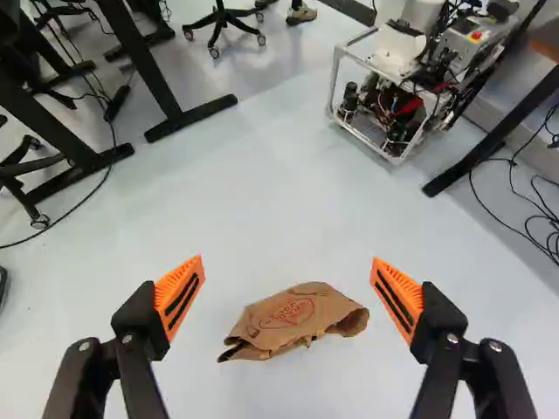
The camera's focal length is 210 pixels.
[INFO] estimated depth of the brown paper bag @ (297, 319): 608 mm
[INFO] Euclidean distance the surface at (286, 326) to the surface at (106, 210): 1063 mm
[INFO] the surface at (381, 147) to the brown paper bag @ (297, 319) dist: 886 mm
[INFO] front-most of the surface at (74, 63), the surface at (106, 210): the surface at (106, 210)
